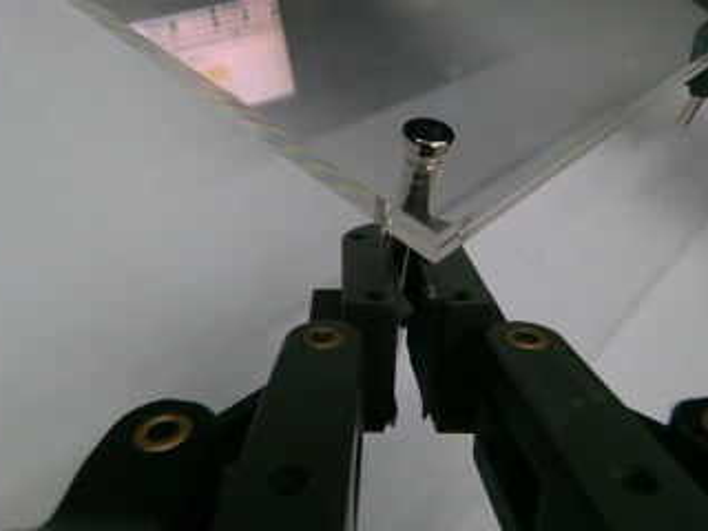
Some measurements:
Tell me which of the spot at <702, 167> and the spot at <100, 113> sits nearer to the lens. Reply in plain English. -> The spot at <100, 113> sits closer.
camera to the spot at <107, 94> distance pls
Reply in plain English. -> I'd say 18.4 centimetres.
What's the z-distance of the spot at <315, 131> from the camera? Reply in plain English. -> Looks like 16.6 centimetres.
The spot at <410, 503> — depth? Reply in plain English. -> Around 13.0 centimetres.
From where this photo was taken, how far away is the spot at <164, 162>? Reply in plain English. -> Looks like 17.4 centimetres.
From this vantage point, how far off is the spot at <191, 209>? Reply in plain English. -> Close to 16.6 centimetres.
